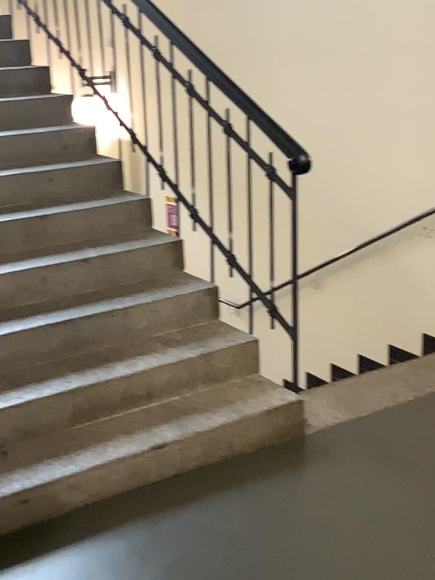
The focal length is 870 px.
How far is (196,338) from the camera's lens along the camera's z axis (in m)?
3.58

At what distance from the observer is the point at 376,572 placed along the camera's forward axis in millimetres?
2506

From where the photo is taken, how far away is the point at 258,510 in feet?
9.32

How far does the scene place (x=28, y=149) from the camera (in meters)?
4.36

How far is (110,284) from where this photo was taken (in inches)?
146

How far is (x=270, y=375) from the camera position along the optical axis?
360 cm

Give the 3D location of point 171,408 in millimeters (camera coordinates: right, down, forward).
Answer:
(-169, 435, 3270)

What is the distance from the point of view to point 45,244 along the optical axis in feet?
12.5

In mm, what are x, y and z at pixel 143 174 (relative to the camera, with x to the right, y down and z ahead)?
(-369, -574, 4287)

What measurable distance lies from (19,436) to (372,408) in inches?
55.3

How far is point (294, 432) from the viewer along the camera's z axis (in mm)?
3358

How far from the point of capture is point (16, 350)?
10.9 feet

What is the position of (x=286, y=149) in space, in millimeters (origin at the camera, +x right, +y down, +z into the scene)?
(248, -504, 3099)
